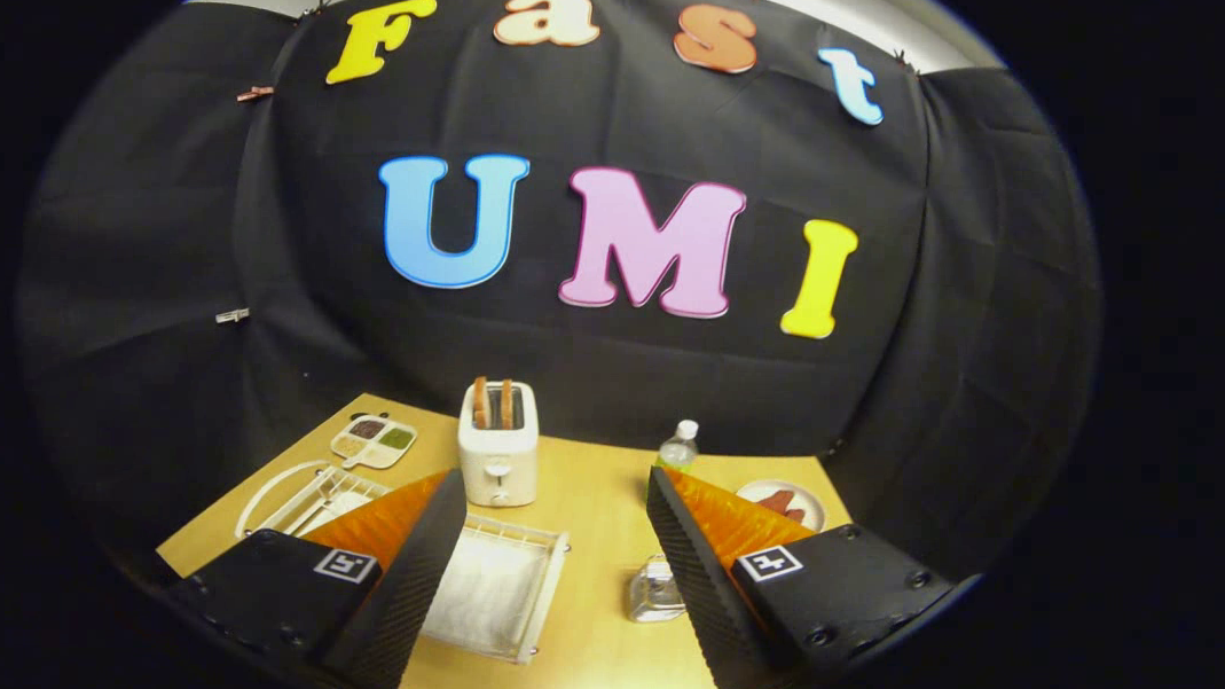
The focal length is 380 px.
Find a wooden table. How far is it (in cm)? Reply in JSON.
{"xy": [601, 503], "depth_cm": 57.4}
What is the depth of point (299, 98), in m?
0.636
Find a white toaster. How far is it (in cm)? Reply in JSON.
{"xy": [497, 448], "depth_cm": 50.1}
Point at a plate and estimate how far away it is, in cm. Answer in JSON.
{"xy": [809, 509], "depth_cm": 51.1}
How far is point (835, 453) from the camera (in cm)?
83.8
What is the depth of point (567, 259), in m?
0.726
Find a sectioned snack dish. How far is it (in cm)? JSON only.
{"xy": [374, 440], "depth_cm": 63.6}
